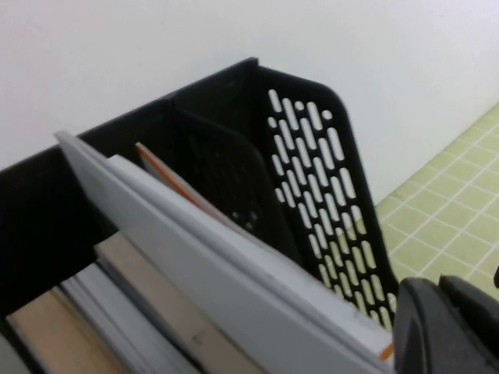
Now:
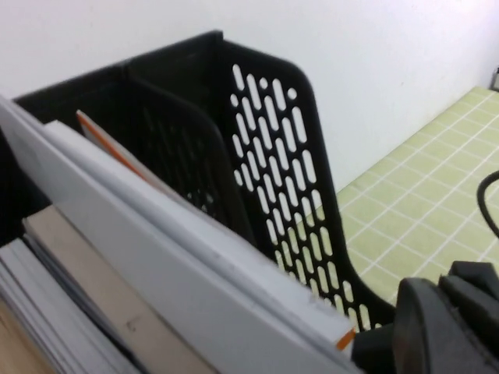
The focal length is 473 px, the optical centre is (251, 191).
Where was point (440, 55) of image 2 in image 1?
[476, 61]
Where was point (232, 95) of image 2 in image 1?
[270, 118]
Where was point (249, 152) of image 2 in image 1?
[288, 170]
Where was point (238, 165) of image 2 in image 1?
[279, 183]
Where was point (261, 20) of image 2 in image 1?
[294, 45]
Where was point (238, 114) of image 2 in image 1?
[276, 136]
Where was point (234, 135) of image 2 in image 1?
[273, 155]
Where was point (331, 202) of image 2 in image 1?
[371, 216]
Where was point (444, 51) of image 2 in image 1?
[479, 57]
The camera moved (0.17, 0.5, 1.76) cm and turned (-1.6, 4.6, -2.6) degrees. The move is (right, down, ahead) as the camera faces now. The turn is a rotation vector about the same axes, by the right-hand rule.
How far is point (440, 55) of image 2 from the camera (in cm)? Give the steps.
In image 1: (476, 61)
Lens distortion: small
Without the rotation = (476, 61) rotated by (1.6, -4.6, 2.6) degrees = (438, 61)
Shift in y = 61 - 55 = 6 px, too small to triangulate
Estimated depth: about 76.8 cm
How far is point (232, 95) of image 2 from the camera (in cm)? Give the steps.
In image 1: (270, 118)
Lens distortion: small
Without the rotation = (270, 118) rotated by (1.6, -4.6, 2.6) degrees = (236, 105)
Shift in y = 105 - 95 = 10 px
Pixels from centre = 105 - 191 = -86 px
Depth = (focal length * move down - pixels from centre * move ahead) / shift = (473 * 0.5 - (-86) * 1.76) / 10 = (236.5 - (-151.36)) / 10 = 387.86 / 10 = 38.8 cm
